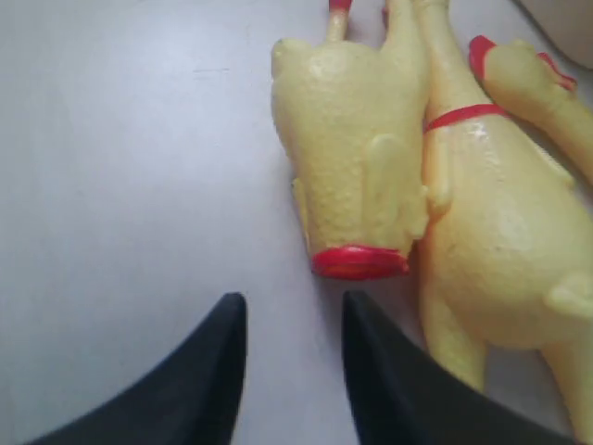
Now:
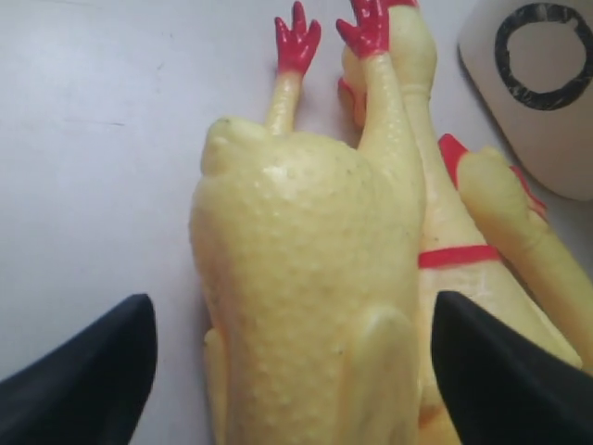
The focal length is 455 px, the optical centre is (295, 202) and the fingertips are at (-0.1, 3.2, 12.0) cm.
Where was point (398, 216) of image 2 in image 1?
[399, 83]
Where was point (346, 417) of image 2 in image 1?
[366, 195]
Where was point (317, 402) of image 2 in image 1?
[349, 189]
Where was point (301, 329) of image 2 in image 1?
[334, 150]
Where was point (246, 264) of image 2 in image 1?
[298, 118]
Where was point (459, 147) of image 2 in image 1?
[488, 43]
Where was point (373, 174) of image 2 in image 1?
[379, 58]
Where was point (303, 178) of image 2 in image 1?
[325, 63]
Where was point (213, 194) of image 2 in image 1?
[277, 85]
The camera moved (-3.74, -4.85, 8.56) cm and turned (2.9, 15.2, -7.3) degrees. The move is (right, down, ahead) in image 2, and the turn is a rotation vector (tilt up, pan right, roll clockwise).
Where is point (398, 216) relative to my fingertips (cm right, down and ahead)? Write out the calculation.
Same point in image 1: (399, 83)
Lens distortion: small
With the camera's turn undone = (399, 83) rotated by (-2.9, -15.2, 7.3) degrees = (289, 116)
Parallax in x = 289 − 398 = -109 px
Pixels from centre = 289 − 295 = -6 px
Depth = (focal length × move right − pixels from centre × move ahead) ÷ parallax = (455 × (-3.74) − (-6) × 8.56) ÷ (-109) = (-1701.7 − (-51.36)) ÷ (-109) = -1650.34 ÷ (-109) = 15.1 cm
Right of the camera = (x − centre x) × depth ÷ focal length = (398 − 295) × 15.1 ÷ 455 = 3.4 cm
Down from the camera = (y − centre y) × depth ÷ focal length = (216 − 202) × 15.1 ÷ 455 = 0.5 cm
Offset = (right, down, depth) − fingertips = (3.4, 0.5, 15.1) − (-0.1, 3.2, 12.0) = (3.5, -2.7, 3.1) cm
Would closing now pinch that exact spot? no
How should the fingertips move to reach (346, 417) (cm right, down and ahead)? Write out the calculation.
Same point in image 1: (366, 195)
Lens distortion: small
With the camera's turn undone = (366, 195) rotated by (-2.9, -15.2, 7.3) degrees = (244, 219)
Parallax in y = 219 − 417 = -198 px
Pixels from centre = 219 − 202 = 17 px
Depth = (focal length × move down − pixels from centre × move ahead) ÷ parallax = (455 × (-4.85) − 17 × 8.56) ÷ (-198) = (-2206.75 − 145.52) ÷ (-198) = -2352.27 ÷ (-198) = 11.9 cm
Right of the camera = (x − centre x) × depth ÷ focal length = (346 − 295) × 11.9 ÷ 455 = 1.3 cm
Down from the camera = (y − centre y) × depth ÷ focal length = (417 − 202) × 11.9 ÷ 455 = 5.6 cm
Offset = (right, down, depth) − fingertips = (1.3, 5.6, 11.9) − (-0.1, 3.2, 12.0) = (1.4, 2.4, -0.1) cm
Would closing now pinch that exact spot? no
